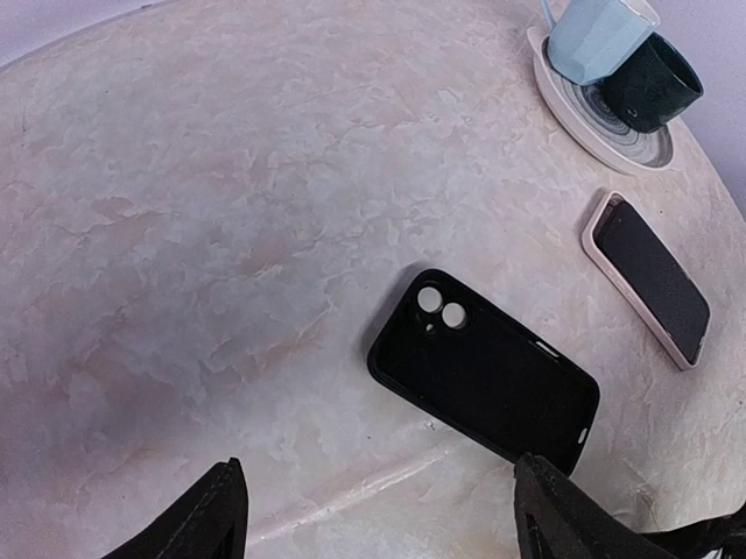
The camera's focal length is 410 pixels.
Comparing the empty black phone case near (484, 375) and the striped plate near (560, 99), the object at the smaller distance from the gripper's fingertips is the empty black phone case.
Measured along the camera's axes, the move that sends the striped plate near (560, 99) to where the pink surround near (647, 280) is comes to 6.0 centimetres right, 16.0 centimetres down and 2.9 centimetres back.
